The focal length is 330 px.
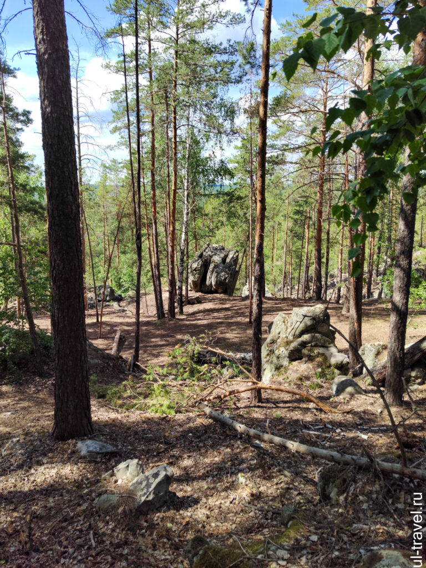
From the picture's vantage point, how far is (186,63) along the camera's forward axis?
470 inches

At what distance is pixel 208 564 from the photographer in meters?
2.49

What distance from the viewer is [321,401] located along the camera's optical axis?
6125 millimetres

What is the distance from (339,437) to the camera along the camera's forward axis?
15.1 feet

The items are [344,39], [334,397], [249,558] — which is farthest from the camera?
[334,397]

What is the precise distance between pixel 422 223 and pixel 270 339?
42.9m

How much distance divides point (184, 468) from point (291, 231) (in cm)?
2728

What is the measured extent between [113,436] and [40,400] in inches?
102

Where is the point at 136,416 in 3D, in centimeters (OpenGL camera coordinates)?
(-135, -232, -576)

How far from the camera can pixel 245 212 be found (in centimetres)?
2291

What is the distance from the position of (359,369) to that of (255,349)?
107 inches

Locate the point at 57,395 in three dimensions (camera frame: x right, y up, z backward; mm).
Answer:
(-2012, -1443, -4262)

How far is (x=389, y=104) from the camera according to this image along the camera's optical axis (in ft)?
4.44

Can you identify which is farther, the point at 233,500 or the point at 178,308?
the point at 178,308

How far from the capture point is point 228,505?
3318 millimetres

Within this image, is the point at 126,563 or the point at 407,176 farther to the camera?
the point at 407,176

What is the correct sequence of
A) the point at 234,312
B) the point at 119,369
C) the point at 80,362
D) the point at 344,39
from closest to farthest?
the point at 344,39
the point at 80,362
the point at 119,369
the point at 234,312

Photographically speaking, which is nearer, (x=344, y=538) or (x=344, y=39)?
(x=344, y=39)

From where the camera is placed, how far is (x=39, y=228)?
18.3 meters

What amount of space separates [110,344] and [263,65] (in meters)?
10.1

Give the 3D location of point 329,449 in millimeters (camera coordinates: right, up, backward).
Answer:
(1506, -2128, -4234)

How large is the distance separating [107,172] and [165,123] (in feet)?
42.9

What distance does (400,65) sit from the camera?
404 inches
